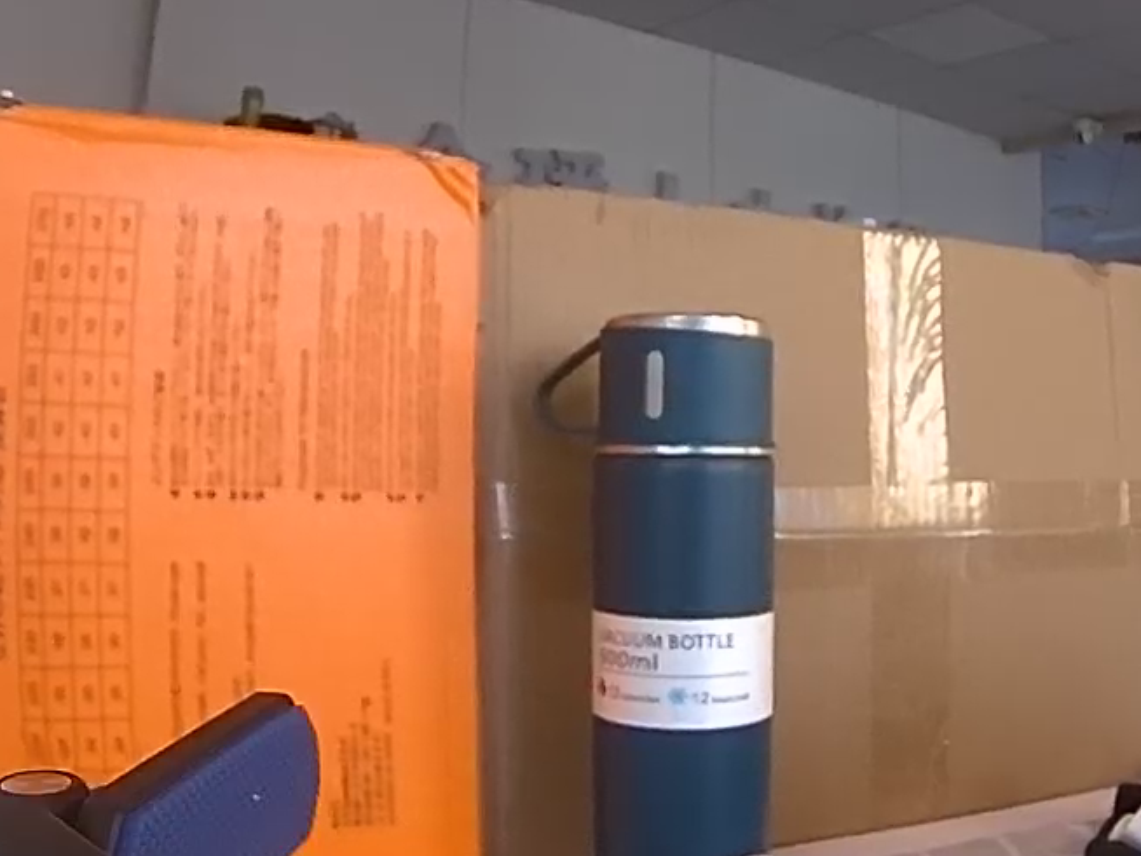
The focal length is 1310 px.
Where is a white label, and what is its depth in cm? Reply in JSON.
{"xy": [656, 668], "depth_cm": 43.3}
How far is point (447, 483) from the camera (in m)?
0.462
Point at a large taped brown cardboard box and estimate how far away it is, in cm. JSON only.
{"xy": [986, 417], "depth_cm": 60.5}
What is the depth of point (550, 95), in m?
4.580
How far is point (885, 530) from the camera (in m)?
0.571
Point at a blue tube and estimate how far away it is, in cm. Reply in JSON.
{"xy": [686, 448], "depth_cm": 43.8}
